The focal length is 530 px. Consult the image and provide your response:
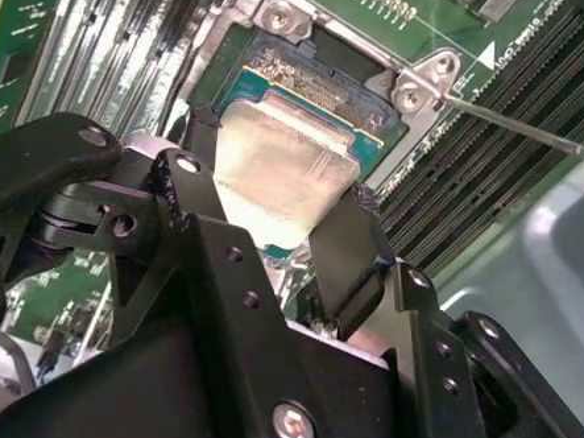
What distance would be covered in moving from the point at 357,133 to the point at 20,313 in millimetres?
162

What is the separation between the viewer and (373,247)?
0.131 m

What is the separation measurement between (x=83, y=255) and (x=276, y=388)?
0.151m

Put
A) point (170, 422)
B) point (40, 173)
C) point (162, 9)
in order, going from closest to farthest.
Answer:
point (170, 422) → point (40, 173) → point (162, 9)

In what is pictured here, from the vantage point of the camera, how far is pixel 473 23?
6.00 inches

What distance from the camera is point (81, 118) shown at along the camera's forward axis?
0.103 m

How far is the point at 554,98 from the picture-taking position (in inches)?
6.56

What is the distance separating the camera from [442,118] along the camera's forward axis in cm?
17.0

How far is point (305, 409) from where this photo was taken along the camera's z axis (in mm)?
66

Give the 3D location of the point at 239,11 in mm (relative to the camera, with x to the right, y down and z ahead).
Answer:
(-15, -58, 143)

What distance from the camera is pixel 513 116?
0.558ft

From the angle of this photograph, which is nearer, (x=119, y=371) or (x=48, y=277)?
(x=119, y=371)

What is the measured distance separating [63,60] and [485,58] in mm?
125

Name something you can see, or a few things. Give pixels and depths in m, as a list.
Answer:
- thin metal rod [559, 139]: 0.125 m

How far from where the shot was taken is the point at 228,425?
63 mm

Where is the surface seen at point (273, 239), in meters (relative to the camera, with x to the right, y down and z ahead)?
(-0.006, 0.006, 0.161)

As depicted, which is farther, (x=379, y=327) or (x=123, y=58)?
(x=123, y=58)
